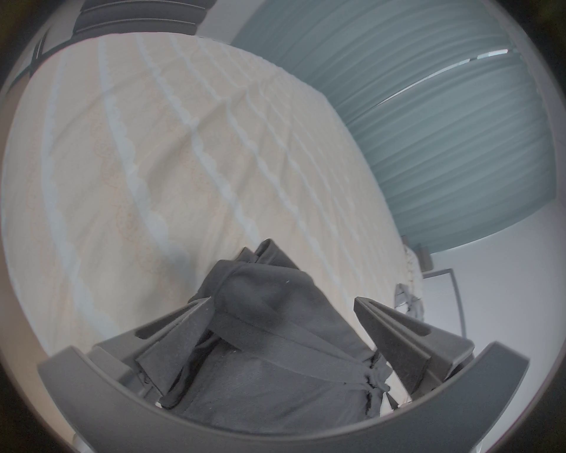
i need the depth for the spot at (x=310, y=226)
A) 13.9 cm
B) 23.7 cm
B

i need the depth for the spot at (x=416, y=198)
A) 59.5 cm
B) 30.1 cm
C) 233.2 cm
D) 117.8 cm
D

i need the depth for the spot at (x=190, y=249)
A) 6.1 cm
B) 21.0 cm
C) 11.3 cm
C

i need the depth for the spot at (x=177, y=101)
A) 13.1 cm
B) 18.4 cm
A

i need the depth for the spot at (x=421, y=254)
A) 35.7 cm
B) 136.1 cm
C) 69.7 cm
B

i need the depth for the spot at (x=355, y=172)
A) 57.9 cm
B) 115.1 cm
A

